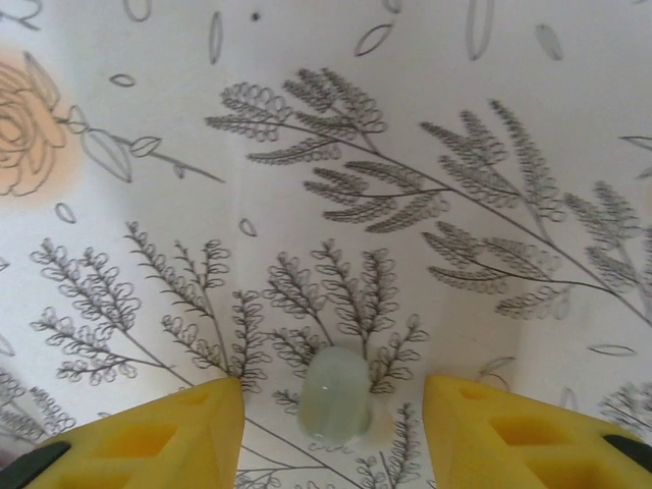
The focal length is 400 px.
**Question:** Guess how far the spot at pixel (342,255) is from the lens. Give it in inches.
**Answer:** Somewhere near 3.3 inches.

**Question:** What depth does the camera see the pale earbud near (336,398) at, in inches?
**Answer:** It's about 3.4 inches away.

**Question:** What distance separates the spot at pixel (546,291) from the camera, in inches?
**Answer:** Around 3.5 inches.

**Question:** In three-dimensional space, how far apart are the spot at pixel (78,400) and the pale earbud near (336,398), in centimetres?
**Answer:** Best guess: 6.3 centimetres.

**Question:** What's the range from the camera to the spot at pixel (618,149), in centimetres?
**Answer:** I'd estimate 7.9 centimetres.

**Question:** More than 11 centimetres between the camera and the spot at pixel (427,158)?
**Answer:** nope

